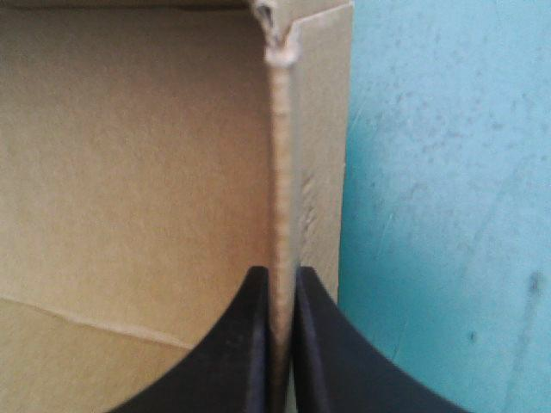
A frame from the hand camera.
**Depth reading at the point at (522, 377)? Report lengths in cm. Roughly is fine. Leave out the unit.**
20

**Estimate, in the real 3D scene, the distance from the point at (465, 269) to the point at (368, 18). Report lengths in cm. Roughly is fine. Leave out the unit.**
14

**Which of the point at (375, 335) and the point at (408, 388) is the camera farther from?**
point at (375, 335)

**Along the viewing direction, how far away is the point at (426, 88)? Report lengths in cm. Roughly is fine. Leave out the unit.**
22

